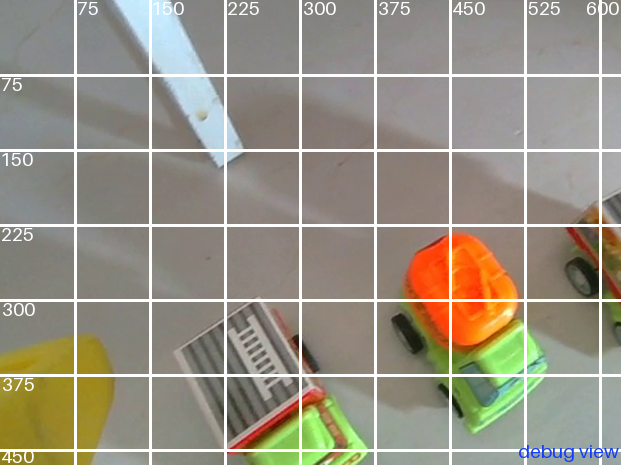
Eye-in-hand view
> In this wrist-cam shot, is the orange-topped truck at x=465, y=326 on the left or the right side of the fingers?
right
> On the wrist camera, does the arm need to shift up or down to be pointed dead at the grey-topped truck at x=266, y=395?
down
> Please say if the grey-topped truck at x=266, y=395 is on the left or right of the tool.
left
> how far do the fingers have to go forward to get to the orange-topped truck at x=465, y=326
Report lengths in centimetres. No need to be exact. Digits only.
4
